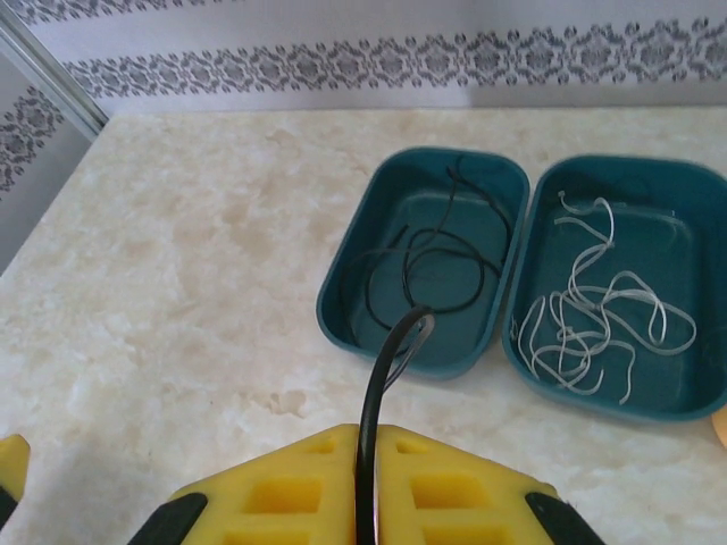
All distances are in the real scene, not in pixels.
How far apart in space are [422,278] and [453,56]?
280 mm

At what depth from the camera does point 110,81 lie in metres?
0.73

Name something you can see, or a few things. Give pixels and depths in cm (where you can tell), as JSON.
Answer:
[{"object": "white cables", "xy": [591, 329]}, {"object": "single black cable", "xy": [381, 375]}, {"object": "teal tray", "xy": [336, 304], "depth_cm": 44.9}]

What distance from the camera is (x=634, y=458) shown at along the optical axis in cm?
35.9

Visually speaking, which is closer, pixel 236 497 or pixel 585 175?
pixel 236 497

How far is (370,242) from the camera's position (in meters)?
0.50

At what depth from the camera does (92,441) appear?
48.2 centimetres

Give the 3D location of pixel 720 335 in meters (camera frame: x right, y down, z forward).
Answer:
(0.274, 0.045, 0.339)

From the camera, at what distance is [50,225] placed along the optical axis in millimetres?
687

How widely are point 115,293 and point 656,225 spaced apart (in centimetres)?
63.9

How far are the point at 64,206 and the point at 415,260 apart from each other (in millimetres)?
578

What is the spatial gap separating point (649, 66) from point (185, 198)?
1.984 ft

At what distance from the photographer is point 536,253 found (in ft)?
1.49

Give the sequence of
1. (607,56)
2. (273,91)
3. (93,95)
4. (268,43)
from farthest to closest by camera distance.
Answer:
(93,95) → (273,91) → (268,43) → (607,56)

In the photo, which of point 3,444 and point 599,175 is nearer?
point 3,444

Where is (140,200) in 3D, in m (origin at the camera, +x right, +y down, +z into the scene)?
(-0.334, -0.115, 0.665)

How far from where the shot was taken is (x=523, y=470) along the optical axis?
373 mm

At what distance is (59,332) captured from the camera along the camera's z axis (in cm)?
57.2
